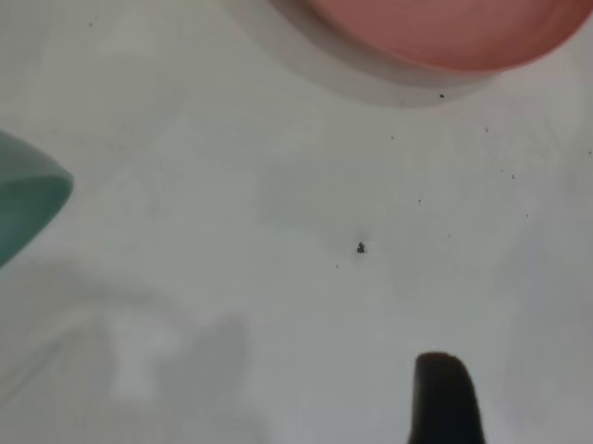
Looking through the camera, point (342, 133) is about 359 millimetres away.
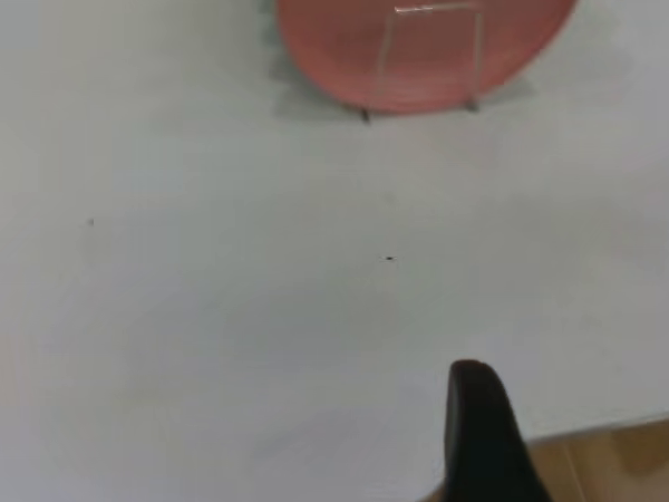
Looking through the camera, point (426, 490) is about 405 millimetres away.
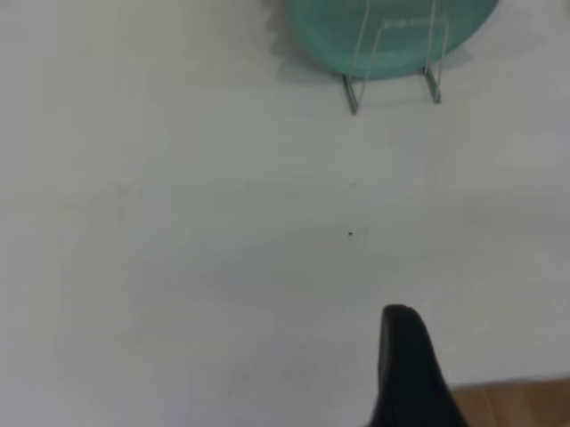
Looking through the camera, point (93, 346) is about 445 millimetres away.
